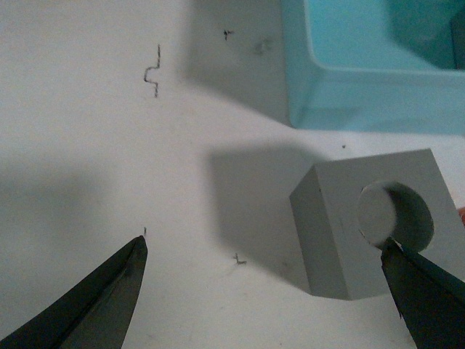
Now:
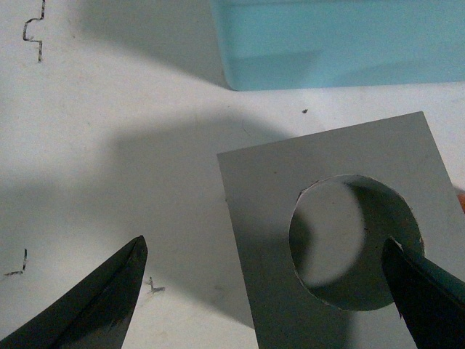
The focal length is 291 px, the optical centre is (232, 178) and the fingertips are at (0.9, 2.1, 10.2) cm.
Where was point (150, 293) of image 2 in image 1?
[236, 265]
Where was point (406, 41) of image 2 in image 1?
[417, 107]
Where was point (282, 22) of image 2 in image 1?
[345, 91]
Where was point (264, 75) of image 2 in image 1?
[320, 120]
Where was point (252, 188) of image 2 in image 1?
[335, 185]
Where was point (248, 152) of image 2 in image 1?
[331, 164]
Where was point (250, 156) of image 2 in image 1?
[333, 167]
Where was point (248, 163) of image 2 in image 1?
[332, 171]
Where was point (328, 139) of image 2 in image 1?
[377, 160]
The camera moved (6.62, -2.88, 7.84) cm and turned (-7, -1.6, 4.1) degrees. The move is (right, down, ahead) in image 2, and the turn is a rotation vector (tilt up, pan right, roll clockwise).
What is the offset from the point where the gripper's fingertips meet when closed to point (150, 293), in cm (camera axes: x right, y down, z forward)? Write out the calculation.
Match in image 1: (236, 265)
Lens distortion: small
Without the rotation = (236, 265) rotated by (7, 1.6, -4.1) degrees = (249, 227)
Shift in x = 249 - 150 = 99 px
Pixels from centre = 249 - 232 = 17 px
Depth = (focal length * move right - pixels from centre * move ahead) / shift = (291 * 6.62 - 17 * 7.84) / 99 = (1926.42 - 133.28) / 99 = 1793.14 / 99 = 18.1 cm
Right of the camera = (x - centre x) * depth / focal length = (150 - 232) * 18.1 / 291 = -5.1 cm
Down from the camera = (y - centre y) * depth / focal length = (293 - 178) * 18.1 / 291 = 7.2 cm
Offset = (right, down, depth) - fingertips = (-5.1, 7.2, 18.1) - (0.9, 2.1, 10.2) = (-6.0, 5.1, 7.9) cm
Would closing now pinch that exact spot? no
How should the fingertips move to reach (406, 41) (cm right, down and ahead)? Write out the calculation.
Match in image 1: (417, 107)
Lens distortion: small, but there's too little parallax to triangulate reliably
Depth by eye: about 15.7 cm
Right of the camera: about 9.5 cm
Down from the camera: about -7.5 cm
Offset = (right, down, depth) - fingertips = (9.5, -7.5, 15.7) - (0.9, 2.1, 10.2) = (8.6, -9.6, 5.5) cm
Would closing now pinch that exact spot? no
